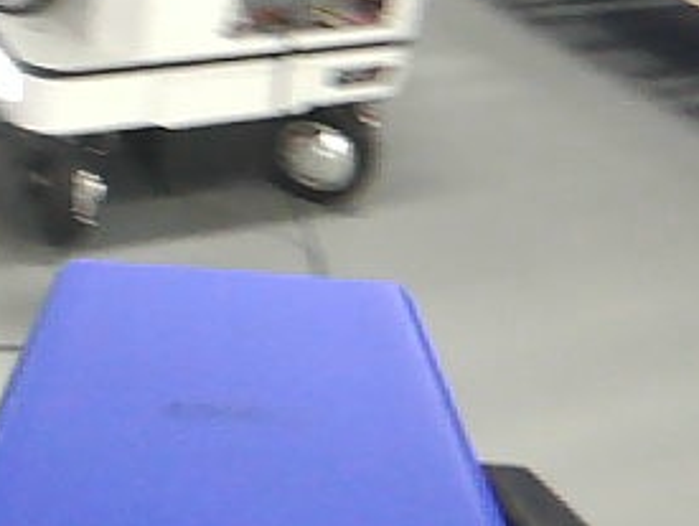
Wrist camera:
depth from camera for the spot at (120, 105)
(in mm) 1826 millimeters.
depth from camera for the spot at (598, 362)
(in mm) 1981 millimeters.
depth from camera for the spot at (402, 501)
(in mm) 103 millimeters.
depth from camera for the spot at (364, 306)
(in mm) 140 millimeters.
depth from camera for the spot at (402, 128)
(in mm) 2528 millimeters.
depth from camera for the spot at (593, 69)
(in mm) 2954 millimeters.
